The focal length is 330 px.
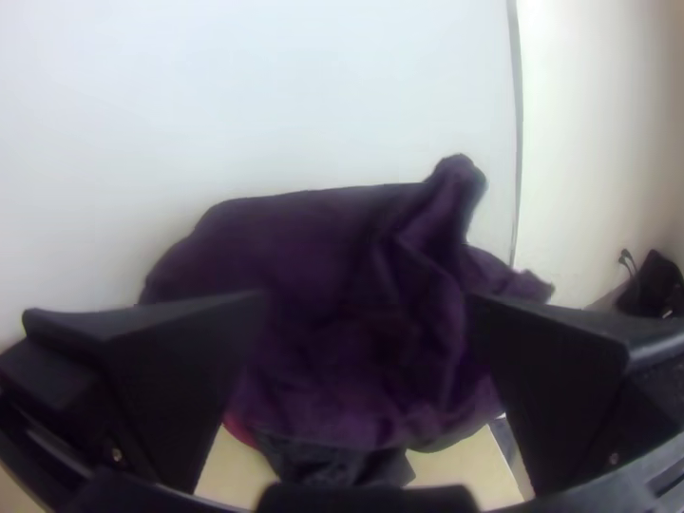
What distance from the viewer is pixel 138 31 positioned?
0.31 metres

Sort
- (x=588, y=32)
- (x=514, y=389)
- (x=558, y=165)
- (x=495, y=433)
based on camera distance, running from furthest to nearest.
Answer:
1. (x=558, y=165)
2. (x=588, y=32)
3. (x=495, y=433)
4. (x=514, y=389)

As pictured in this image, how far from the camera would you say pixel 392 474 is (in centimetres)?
21.7

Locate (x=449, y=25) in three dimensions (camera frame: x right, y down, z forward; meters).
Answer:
(0.160, -0.349, 0.385)

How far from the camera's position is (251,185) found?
505mm

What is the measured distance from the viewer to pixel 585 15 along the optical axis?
360 mm

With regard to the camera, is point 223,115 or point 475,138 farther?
point 475,138

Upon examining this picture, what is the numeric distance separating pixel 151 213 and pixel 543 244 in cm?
89.1

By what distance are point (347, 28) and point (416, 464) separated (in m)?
0.52

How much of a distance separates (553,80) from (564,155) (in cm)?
18.5

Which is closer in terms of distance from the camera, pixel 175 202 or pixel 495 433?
pixel 495 433

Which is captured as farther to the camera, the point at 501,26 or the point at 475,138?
the point at 475,138

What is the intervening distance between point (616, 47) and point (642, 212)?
2.111 ft

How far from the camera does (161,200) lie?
0.49 m

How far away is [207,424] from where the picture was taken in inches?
2.98

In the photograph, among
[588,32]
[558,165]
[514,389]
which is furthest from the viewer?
[558,165]

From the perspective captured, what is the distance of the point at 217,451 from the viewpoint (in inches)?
11.41

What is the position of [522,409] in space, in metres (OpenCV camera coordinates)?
(0.047, 0.043, 0.071)

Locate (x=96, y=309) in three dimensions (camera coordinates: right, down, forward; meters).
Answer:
(-0.578, 0.143, 0.601)

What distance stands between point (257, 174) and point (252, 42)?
0.678ft

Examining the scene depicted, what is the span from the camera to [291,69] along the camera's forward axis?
1.320 feet

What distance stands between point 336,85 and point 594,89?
0.55 m

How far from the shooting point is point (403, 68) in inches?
16.73
